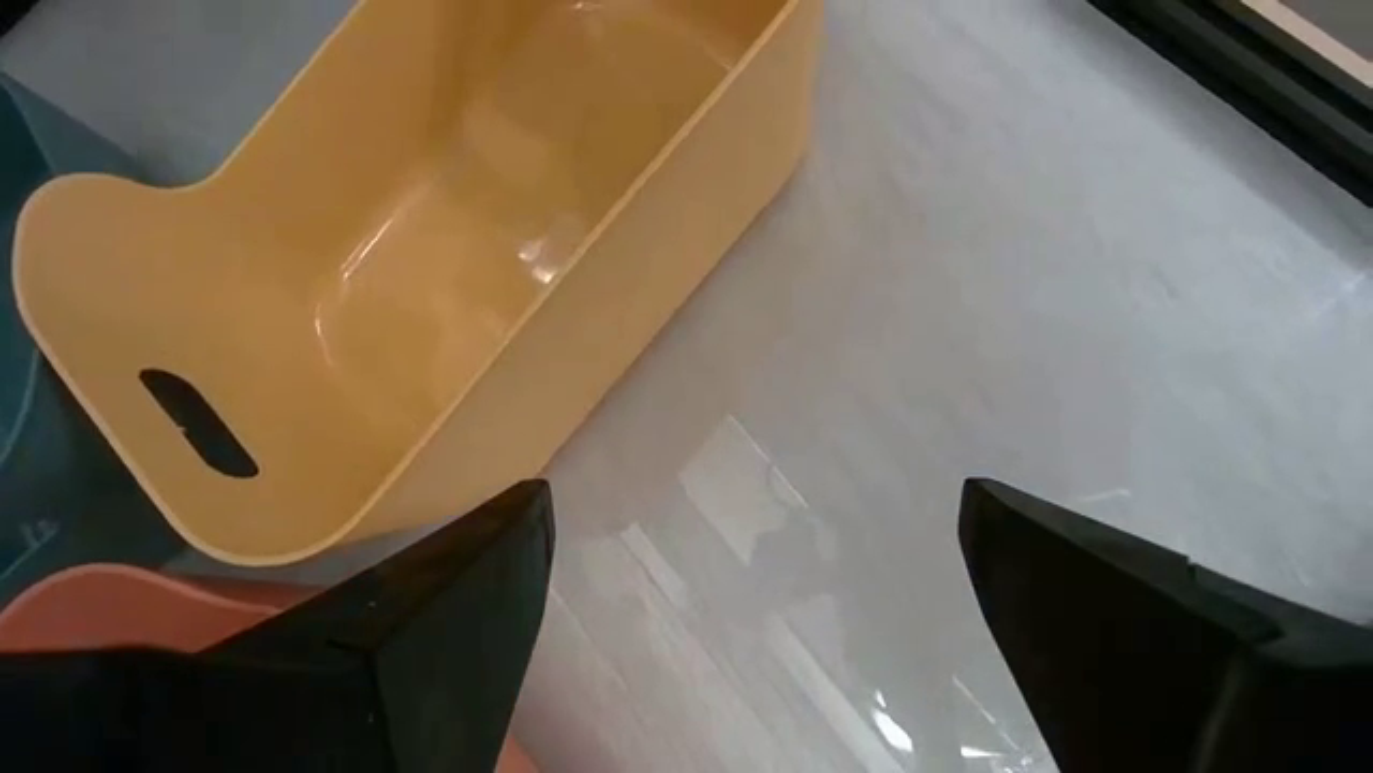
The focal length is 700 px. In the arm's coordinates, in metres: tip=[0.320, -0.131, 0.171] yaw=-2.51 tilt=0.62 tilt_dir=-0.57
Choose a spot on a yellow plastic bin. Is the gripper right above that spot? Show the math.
Yellow plastic bin: pixel (432, 239)
Going straight down, the gripper lands at: (832, 529)
Gap right in the picture ~ -0.188 m
Gap up in the picture ~ 0.140 m
Picture right, in the arm's axes = (cos(yaw), sin(yaw)) = (cos(-2.51), sin(-2.51)) = (-0.807, -0.590)
Picture up, in the arm's axes = (-sin(yaw), cos(yaw)) = (0.590, -0.807)
Move = gap right * picture right + gap up * picture up = -0.188 * (-0.807, -0.590) + 0.140 * (0.590, -0.807) = (0.234, -0.002) m
Goal = tip + move = (0.320, -0.131) + (0.234, -0.002) = (0.554, -0.133) m
Length of the move = sqrt(0.234**2 + (-0.002)**2) = 0.234 m
Lined up (within 0.02 m)? 0.234 >= 0.02, so no
